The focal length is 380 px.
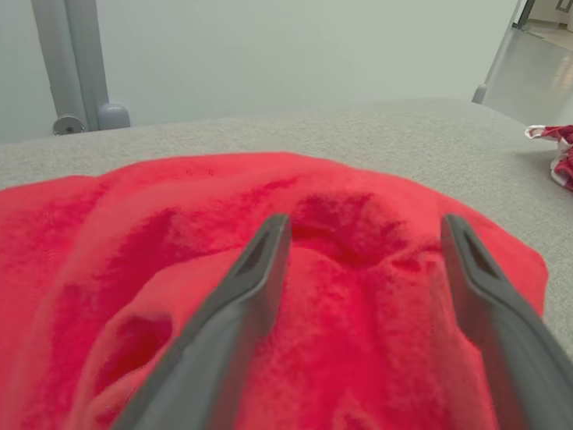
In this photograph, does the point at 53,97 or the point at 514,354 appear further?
the point at 53,97

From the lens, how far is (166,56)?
0.596m

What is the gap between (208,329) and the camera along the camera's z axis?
0.074m

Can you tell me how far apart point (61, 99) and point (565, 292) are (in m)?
0.617

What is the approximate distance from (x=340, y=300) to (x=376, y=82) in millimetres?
820

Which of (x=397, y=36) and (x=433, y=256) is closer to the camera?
(x=433, y=256)

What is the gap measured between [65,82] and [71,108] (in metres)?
0.037

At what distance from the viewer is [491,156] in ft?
1.153

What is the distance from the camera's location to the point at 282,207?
119mm

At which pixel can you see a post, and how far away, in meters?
[65, 30], 0.514 meters

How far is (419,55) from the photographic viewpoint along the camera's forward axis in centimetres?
84.5

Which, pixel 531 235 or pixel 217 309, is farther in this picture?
pixel 531 235

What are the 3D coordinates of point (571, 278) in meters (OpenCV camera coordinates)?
(0.186, 0.043, 0.221)

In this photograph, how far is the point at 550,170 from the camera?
0.341m

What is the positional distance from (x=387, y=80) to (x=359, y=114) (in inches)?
20.16

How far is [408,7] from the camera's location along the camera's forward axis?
74.7 cm

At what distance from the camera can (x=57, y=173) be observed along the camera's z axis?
0.252 m

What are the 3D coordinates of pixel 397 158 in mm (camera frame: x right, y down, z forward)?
(96, -48, 315)
